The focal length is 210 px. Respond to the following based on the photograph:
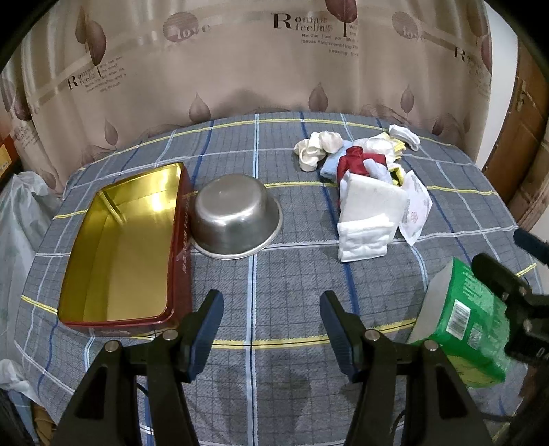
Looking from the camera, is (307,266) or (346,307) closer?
(346,307)

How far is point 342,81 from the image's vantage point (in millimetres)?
368

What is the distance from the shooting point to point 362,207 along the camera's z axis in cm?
21.1

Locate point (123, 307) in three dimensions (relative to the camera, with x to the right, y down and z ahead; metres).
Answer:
(-0.177, 0.085, 0.197)

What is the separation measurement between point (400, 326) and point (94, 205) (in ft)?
1.48

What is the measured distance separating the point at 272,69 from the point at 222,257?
1.339 feet

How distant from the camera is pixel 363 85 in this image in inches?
14.84

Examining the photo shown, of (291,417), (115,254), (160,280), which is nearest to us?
(291,417)

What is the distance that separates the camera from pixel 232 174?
26.5cm

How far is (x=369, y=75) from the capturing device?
0.35 metres

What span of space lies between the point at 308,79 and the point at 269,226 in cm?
37.6

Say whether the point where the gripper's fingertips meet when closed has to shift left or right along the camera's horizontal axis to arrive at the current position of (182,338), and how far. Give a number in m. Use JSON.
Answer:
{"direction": "left", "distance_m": 0.035}

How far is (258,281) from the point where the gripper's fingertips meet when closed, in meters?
0.09

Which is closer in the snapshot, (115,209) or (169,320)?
(169,320)

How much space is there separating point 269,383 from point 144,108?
1.918 ft

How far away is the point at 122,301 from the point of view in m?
0.20

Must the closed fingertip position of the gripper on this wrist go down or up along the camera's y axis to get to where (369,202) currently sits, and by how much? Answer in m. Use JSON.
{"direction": "up", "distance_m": 0.071}

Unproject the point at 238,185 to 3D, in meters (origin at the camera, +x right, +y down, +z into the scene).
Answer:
(-0.039, -0.062, 0.249)

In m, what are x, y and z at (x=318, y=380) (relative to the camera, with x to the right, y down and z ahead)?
(0.042, 0.128, 0.151)

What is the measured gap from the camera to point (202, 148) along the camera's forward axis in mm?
387

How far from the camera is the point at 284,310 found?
196 mm

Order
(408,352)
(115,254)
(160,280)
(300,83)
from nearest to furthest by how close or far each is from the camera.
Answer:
1. (408,352)
2. (160,280)
3. (115,254)
4. (300,83)

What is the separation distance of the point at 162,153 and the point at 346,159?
1.226 feet

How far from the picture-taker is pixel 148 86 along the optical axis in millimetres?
331

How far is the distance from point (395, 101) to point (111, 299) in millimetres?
722

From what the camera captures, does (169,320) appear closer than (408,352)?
No

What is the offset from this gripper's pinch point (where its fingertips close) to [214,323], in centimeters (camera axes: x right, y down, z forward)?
(-2.8, 0.8, -3.5)
